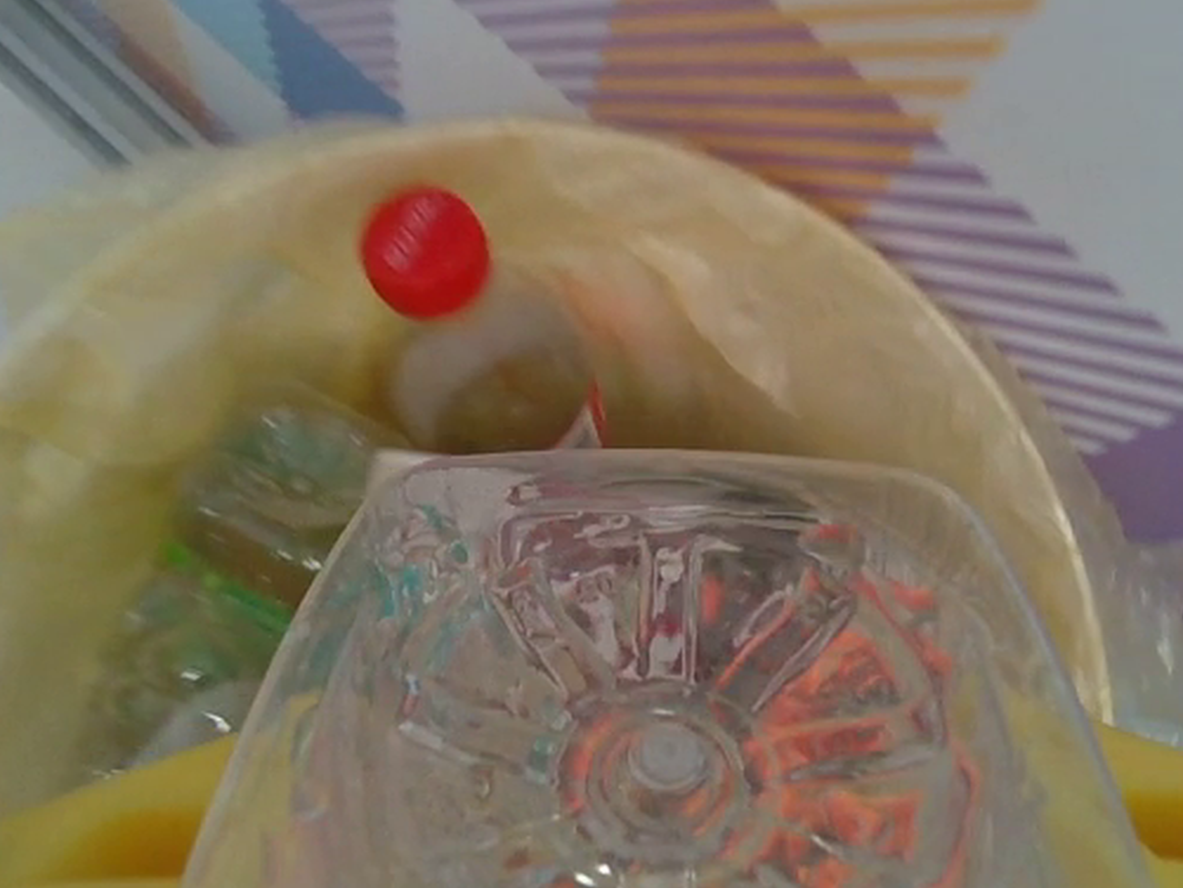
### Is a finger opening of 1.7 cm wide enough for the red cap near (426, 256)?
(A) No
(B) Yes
A

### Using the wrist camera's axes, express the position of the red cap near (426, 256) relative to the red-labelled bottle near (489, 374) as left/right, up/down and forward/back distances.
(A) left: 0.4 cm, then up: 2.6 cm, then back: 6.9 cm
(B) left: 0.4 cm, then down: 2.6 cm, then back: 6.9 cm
A

